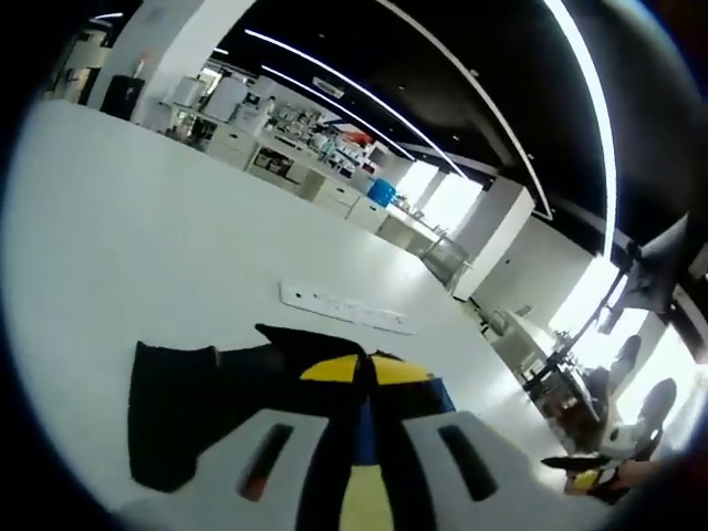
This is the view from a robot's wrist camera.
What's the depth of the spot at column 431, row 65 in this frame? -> 224.0 cm
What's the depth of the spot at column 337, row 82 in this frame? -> 439.6 cm
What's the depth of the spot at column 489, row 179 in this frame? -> 472.6 cm
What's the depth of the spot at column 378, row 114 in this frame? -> 542.5 cm
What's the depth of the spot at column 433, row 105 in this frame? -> 338.2 cm
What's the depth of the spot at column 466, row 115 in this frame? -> 301.2 cm
